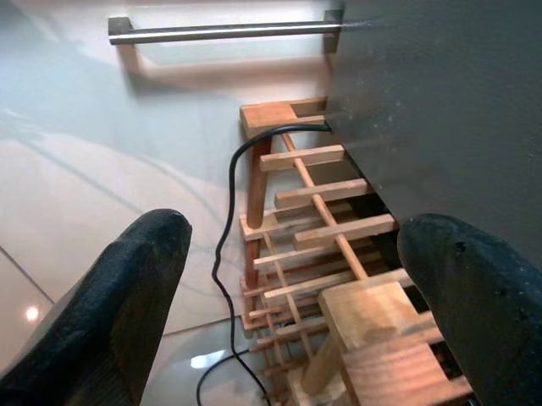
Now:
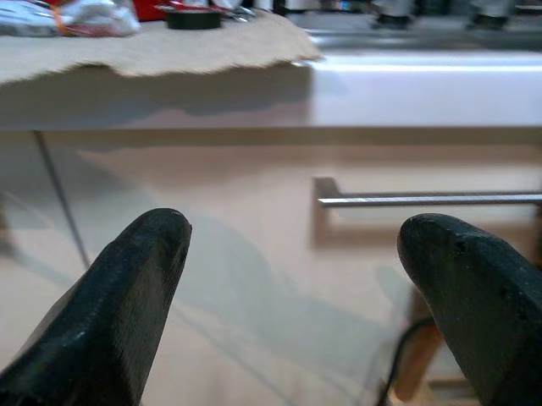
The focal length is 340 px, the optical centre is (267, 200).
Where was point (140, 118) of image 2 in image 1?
out of view
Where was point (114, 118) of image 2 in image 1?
out of view
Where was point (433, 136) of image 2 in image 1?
out of view
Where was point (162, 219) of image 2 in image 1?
on the gripper
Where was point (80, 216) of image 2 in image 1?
out of view
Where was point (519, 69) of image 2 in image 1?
out of view
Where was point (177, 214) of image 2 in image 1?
on the gripper
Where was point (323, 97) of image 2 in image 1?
out of view
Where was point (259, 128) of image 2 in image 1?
out of view
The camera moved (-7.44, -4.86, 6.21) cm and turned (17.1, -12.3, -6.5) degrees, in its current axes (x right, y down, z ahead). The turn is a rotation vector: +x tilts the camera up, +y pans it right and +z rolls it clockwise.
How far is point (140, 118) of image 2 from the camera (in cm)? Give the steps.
Same point in image 1: out of view, so can't triangulate
Depth by eye ≈ 19.8 cm
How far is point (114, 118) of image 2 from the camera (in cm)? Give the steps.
Same point in image 1: out of view, so can't triangulate
Depth by eye ≈ 19.6 cm
